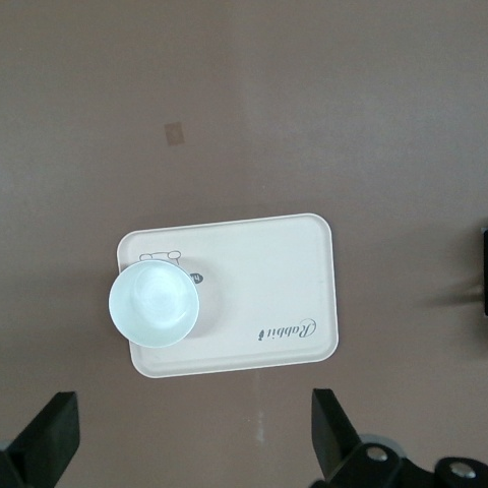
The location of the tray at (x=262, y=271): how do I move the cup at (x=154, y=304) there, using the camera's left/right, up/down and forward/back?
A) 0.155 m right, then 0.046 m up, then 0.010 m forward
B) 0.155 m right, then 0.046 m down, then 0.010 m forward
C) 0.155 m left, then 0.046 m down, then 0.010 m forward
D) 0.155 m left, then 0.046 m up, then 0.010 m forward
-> A
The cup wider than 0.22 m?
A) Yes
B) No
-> B
